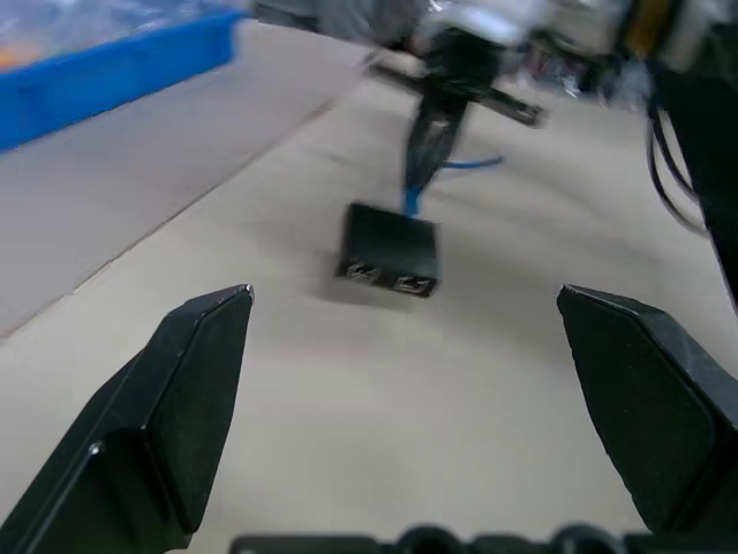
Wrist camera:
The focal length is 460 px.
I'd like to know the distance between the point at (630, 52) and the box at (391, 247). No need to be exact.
The distance separating the point at (630, 52) and the box at (391, 247) is roughly 19 centimeters.
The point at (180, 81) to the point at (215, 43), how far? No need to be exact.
The distance separating the point at (180, 81) and the point at (215, 43) is roughly 7 centimeters.
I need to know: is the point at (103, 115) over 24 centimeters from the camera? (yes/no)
Yes.
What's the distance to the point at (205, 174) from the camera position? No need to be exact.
In this image, the depth of the point at (205, 174) is roughly 36 centimeters.
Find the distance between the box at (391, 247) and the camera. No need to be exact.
The box at (391, 247) lies at roughly 26 centimeters from the camera.
